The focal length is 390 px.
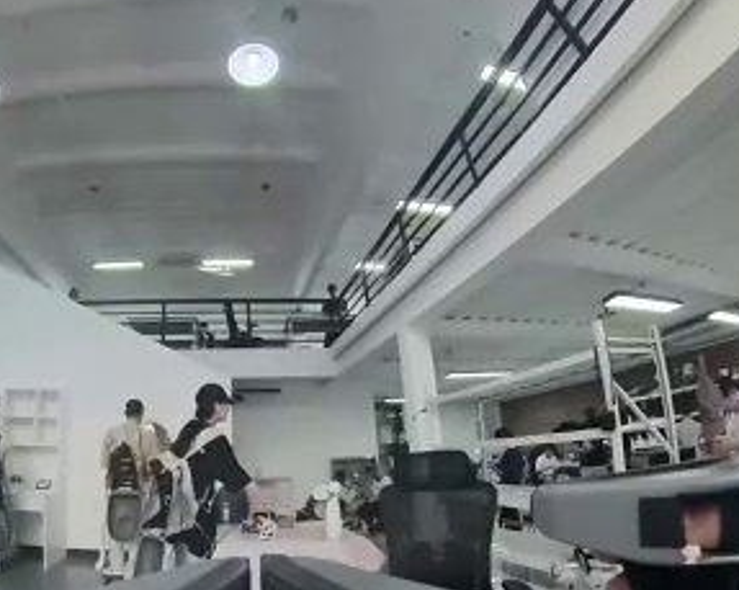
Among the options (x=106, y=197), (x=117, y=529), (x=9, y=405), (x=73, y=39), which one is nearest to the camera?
(x=117, y=529)

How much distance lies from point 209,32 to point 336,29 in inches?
57.93

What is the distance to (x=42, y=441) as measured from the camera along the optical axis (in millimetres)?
2847

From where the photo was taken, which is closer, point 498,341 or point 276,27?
point 276,27

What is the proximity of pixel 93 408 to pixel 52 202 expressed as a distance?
14.783 ft

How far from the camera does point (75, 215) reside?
19.050 feet

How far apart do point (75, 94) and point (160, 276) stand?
442.1cm

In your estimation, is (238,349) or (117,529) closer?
(117,529)

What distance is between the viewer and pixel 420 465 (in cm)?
165.7

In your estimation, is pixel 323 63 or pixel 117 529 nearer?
pixel 117 529

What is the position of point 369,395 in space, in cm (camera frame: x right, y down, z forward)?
(3.8, 157.9, 611.0)

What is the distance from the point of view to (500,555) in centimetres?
253.7

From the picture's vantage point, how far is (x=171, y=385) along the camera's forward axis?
373.6 cm

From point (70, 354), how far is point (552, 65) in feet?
16.461

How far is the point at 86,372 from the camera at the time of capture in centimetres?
335.3

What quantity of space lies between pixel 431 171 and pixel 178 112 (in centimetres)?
363.1

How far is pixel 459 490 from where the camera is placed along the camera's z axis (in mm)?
1541

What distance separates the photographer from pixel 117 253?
7013 millimetres

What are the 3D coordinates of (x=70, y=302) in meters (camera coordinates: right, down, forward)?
(-3.363, -0.016, 3.578)

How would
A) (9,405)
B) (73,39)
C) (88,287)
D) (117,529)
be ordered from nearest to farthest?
(117,529), (9,405), (73,39), (88,287)

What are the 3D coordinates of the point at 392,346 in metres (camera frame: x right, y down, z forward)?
(0.276, 0.586, 4.544)

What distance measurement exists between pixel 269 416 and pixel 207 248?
3.968 metres

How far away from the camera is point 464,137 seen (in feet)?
10.839
